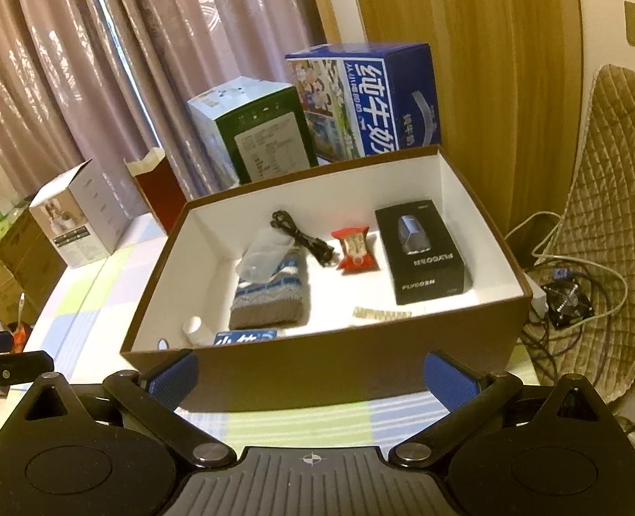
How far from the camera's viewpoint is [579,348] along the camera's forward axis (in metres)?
0.565

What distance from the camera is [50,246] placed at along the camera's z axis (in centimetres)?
116.9

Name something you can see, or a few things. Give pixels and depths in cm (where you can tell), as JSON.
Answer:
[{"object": "red snack packet", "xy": [353, 249], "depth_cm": 42.8}, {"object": "black carton", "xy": [421, 254], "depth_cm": 36.4}, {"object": "small white bottle", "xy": [196, 329], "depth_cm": 36.9}, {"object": "black cable", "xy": [301, 238]}, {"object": "knitted pouch", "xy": [271, 291], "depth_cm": 40.6}]

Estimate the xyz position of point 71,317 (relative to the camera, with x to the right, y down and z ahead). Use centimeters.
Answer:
(-46.1, 10.8, 52.2)

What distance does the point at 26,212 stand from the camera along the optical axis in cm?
104.7

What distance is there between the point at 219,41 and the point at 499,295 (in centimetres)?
134.0

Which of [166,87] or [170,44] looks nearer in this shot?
[170,44]

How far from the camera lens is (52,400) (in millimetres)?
64

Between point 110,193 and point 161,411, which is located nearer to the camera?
point 161,411

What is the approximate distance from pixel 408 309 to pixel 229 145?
316 millimetres

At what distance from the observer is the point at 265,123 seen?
1.496ft

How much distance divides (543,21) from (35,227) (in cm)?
178.7

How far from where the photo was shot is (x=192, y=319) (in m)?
0.379

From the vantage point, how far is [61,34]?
961mm

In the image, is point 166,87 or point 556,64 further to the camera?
point 166,87

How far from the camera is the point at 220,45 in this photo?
1.136 metres

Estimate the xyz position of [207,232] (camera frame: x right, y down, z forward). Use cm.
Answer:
(-15.6, -3.6, 47.5)

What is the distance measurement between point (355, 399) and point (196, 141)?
1.424m
